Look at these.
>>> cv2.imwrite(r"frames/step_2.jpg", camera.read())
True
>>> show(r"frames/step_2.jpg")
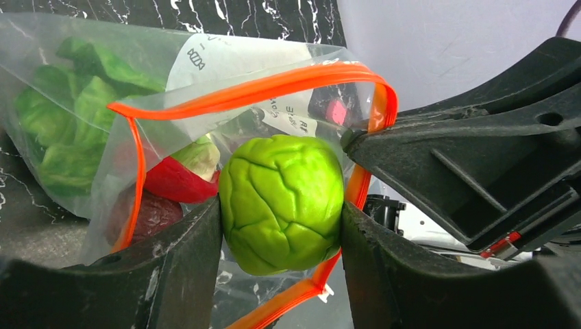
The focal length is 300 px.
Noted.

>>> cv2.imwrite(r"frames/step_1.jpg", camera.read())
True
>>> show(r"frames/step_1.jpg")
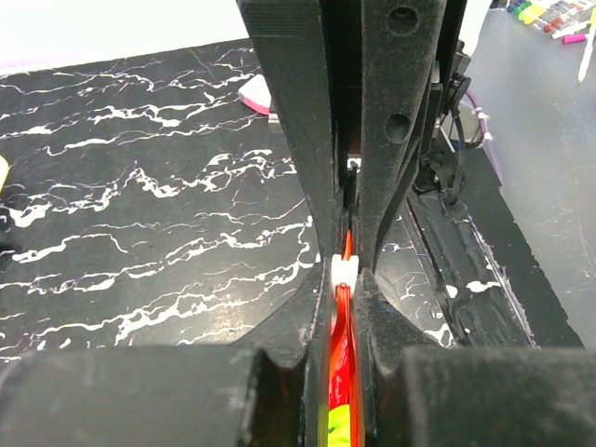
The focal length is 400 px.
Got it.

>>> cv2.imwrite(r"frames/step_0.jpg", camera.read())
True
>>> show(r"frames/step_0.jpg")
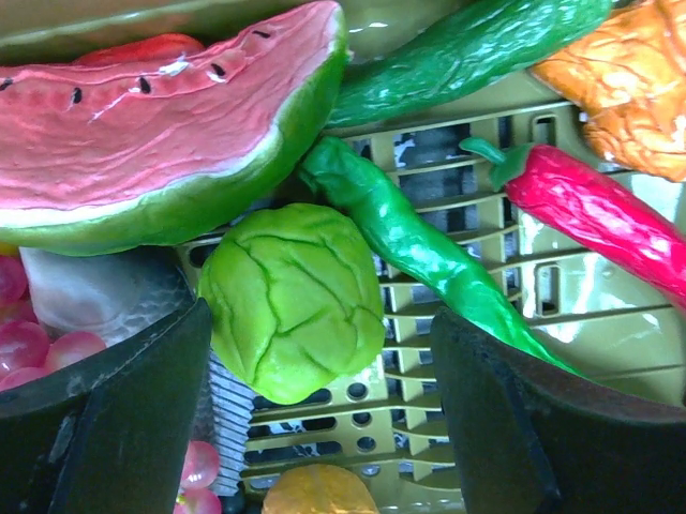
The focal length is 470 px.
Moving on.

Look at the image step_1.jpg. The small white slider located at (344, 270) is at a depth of 0.139 m.
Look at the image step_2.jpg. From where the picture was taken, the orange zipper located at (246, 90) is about 0.114 m away.
